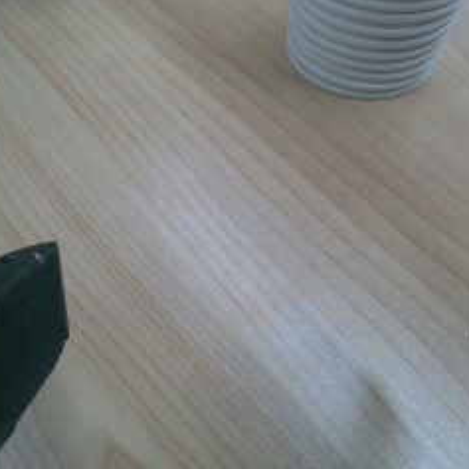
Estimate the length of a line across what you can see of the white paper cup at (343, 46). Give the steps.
Physical span ≈ 6.6 cm
Endpoints: (287, 46), (442, 46)
Span in the image = 442 - 287 = 155 px
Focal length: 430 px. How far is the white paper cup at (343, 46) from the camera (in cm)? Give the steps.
Distance from the camera = focal length * physical span / span in the image = 430 * 6.6 / 155 = 18.3 cm
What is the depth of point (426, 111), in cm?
18.9
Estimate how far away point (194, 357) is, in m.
0.134
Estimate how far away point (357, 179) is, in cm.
17.0
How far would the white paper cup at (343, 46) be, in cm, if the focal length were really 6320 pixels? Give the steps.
Distance from the camera = focal length * physical span / span in the image = 6320 * 6.6 / 155 = 269.1 cm
